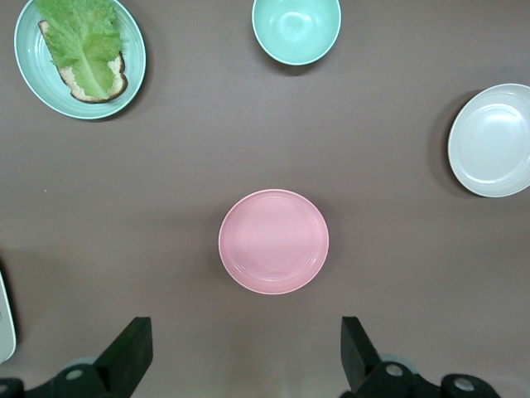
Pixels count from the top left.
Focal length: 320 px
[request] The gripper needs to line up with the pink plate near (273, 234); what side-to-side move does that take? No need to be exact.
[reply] 2 centimeters to the right.
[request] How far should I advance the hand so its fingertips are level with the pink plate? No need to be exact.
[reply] Roughly 43 centimeters.
